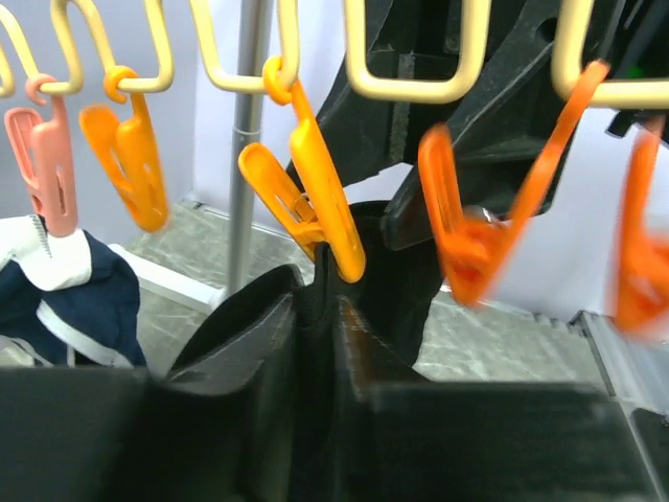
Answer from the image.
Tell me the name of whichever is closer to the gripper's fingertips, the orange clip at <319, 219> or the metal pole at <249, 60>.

The orange clip.

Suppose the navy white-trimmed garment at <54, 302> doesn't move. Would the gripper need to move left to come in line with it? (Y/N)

Y.

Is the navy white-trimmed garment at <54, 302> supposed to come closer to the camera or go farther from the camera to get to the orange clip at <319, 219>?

Closer.

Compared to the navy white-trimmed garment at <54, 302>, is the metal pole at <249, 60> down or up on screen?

Up.

